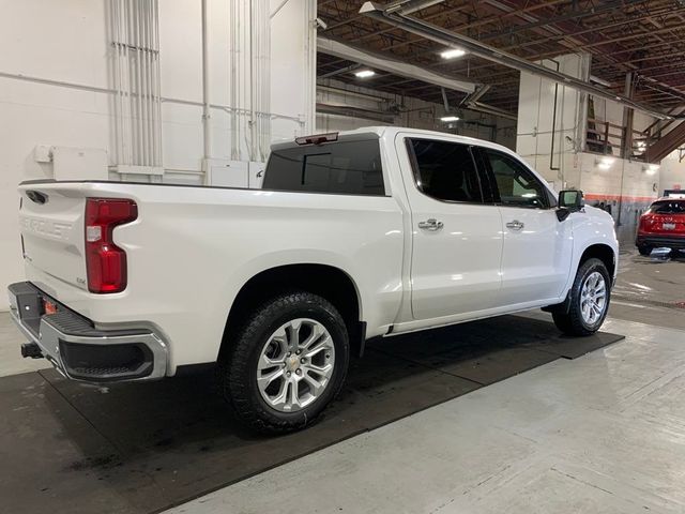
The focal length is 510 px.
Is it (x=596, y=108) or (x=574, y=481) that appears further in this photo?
(x=596, y=108)

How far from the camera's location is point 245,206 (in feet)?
7.93

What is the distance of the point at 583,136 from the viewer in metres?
14.7

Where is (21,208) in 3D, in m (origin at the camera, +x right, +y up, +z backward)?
(-1.89, 0.29, -2.99)

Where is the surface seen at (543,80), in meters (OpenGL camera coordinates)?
(5.83, 5.11, -14.69)

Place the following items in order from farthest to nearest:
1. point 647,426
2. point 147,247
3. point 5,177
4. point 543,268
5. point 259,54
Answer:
point 259,54, point 5,177, point 543,268, point 647,426, point 147,247

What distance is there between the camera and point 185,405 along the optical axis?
125 inches

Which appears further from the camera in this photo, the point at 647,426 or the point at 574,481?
the point at 647,426

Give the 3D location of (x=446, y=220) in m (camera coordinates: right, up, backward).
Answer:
(0.69, 0.24, -3.34)

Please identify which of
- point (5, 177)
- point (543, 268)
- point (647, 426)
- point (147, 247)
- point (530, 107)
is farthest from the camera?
point (530, 107)

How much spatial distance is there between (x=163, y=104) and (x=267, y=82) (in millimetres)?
1579

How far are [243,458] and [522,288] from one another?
2.54m

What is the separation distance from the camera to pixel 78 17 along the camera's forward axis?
19.2ft

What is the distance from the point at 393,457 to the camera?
257 cm

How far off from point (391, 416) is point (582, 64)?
45.5 feet

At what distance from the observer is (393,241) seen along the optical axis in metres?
3.03

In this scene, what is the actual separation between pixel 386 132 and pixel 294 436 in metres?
1.93

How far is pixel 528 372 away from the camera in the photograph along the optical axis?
12.8 feet

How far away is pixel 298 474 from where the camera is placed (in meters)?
2.39

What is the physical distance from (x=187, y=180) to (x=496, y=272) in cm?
468

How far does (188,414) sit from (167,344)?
0.98m

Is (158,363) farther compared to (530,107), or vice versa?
(530,107)

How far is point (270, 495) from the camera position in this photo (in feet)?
7.31
